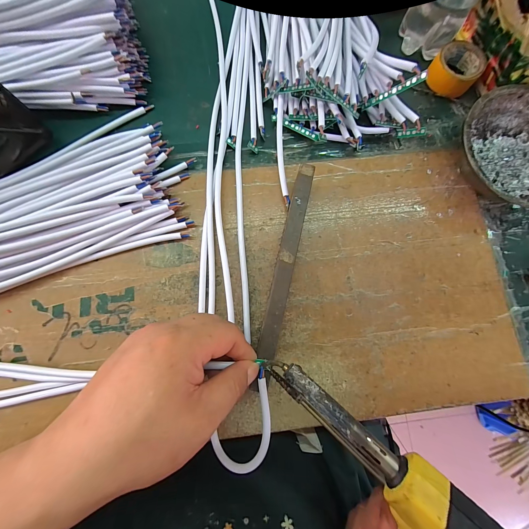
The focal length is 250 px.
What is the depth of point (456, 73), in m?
0.27
